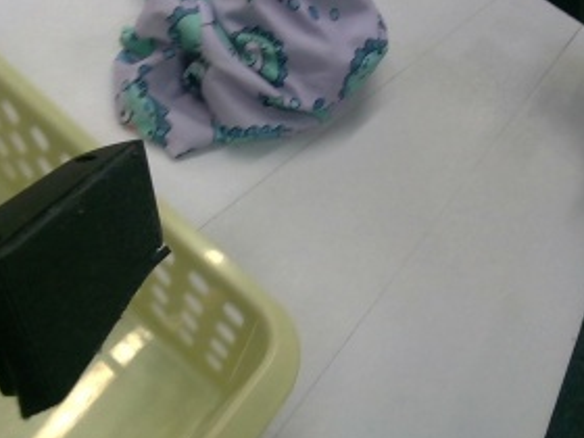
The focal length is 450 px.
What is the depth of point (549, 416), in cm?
23.7
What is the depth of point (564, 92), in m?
0.433
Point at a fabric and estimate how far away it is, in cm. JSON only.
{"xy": [257, 38], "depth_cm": 24.4}
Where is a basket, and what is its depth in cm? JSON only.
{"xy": [186, 382], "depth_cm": 18.8}
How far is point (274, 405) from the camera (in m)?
0.119
